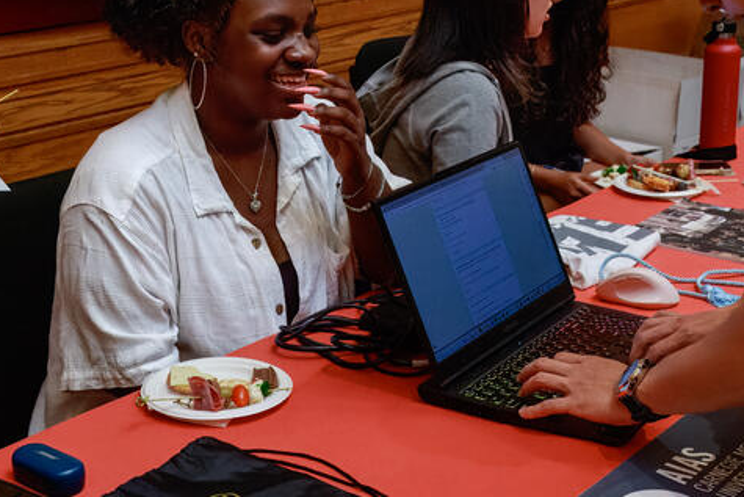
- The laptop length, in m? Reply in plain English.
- The actual length of the laptop is close to 0.37 metres.
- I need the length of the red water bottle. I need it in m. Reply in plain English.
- The span of the red water bottle along its longest direction is 0.26 metres.
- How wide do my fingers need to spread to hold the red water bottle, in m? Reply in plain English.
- Side to side, the width of the red water bottle is about 0.07 metres.
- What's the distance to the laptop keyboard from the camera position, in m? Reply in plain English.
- By my estimate, the laptop keyboard is 2.29 metres from the camera.
